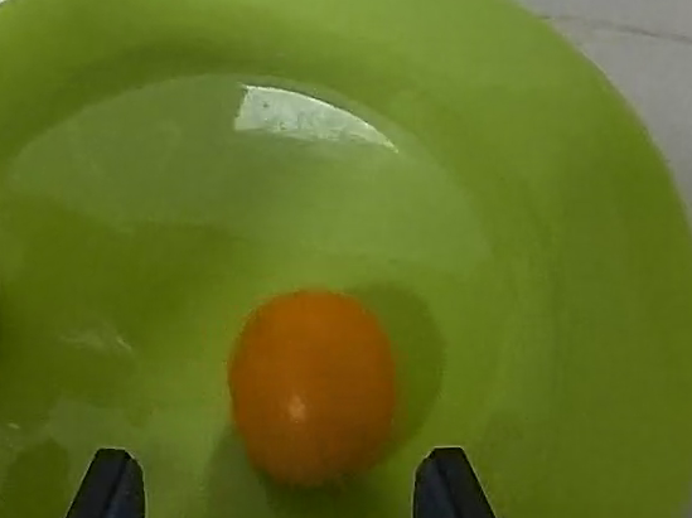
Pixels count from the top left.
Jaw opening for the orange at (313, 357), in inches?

1.1 inches.

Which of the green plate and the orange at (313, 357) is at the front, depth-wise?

The orange.

